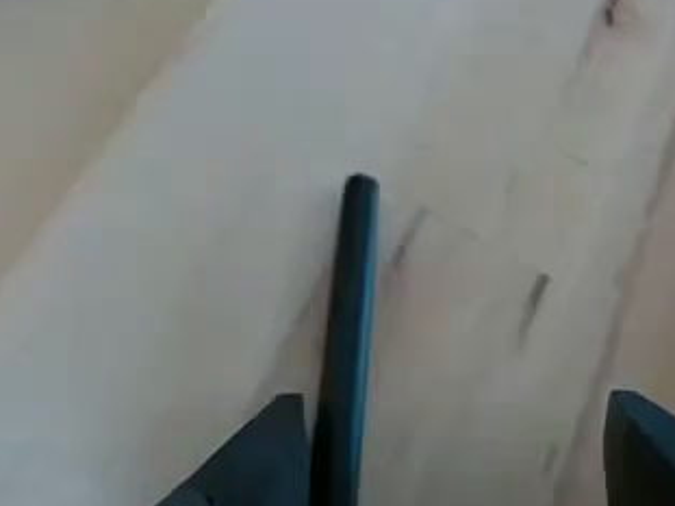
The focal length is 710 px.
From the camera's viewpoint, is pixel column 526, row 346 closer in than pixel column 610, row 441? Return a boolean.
false
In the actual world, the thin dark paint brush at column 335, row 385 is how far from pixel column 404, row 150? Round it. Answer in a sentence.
It comes to 2 inches.
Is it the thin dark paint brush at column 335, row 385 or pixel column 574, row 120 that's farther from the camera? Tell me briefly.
Farther: pixel column 574, row 120
